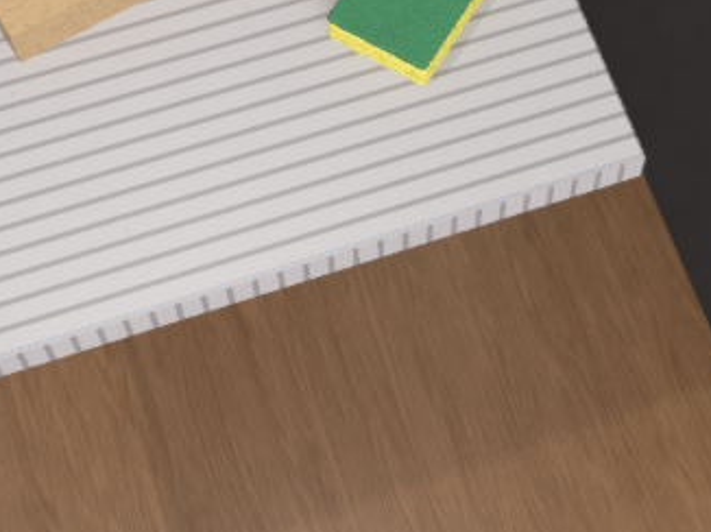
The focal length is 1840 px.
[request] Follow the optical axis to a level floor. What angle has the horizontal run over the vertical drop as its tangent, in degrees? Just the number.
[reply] 23
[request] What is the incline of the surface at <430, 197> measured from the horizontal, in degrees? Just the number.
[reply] 0
